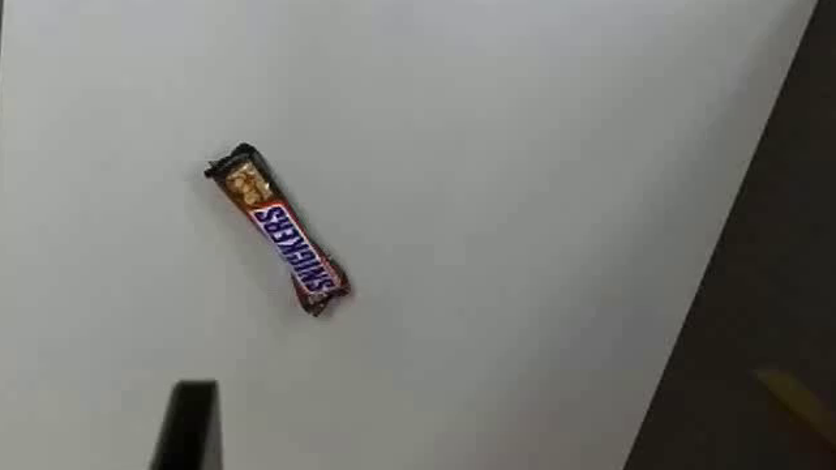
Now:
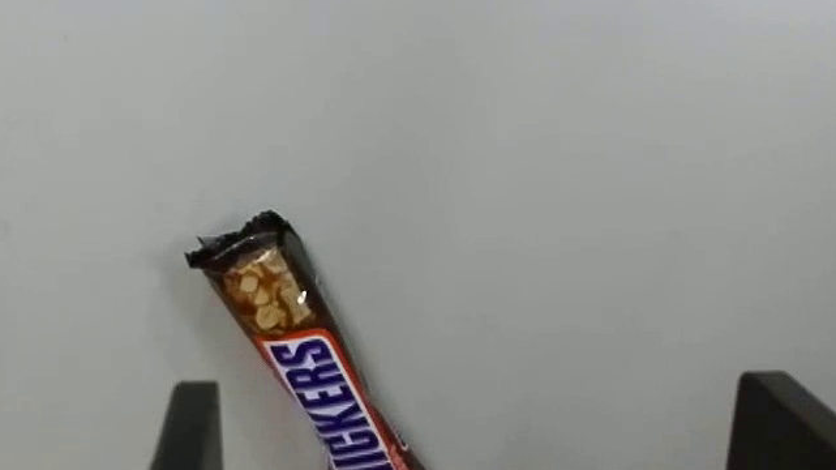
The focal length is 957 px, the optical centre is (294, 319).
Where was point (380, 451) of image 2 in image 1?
[316, 260]
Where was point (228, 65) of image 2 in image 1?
[212, 69]
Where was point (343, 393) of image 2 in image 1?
[294, 233]
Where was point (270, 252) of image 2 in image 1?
[247, 164]
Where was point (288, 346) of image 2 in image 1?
[263, 212]
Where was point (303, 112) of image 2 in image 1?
[253, 88]
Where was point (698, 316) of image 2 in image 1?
[477, 167]
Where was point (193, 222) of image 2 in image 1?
[204, 154]
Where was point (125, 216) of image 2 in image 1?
[167, 154]
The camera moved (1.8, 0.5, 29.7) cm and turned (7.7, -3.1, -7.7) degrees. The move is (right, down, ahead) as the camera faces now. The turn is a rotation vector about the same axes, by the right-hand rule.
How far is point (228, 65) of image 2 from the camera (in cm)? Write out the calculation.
In image 1: (212, 69)
Lens distortion: small
With the camera's turn undone = (212, 69) rotated by (-7.7, 3.1, 7.7) degrees = (290, 198)
Parallax in y = 198 - 65 = 133 px
Pixels from centre = 198 - 319 = -121 px
Depth = (focal length * move down - pixels from centre * move ahead) / parallax = (957 * 0.5 - (-121) * 29.7) / 133 = (478.5 - (-3593.7)) / 133 = 4072.2 / 133 = 30.6 cm
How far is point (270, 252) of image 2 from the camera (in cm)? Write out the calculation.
In image 1: (247, 164)
Lens distortion: small
With the camera's turn undone = (247, 164) rotated by (-7.7, 3.1, 7.7) degrees = (311, 292)
Parallax in x = 311 - 270 = 41 px
Pixels from centre = 311 - 294 = 17 px
Depth = (focal length * move right - pixels from centre * move ahead) / parallax = (957 * 1.8 - 17 * 29.7) / 41 = (1722.6 - 504.9) / 41 = 1217.7 / 41 = 29.7 cm
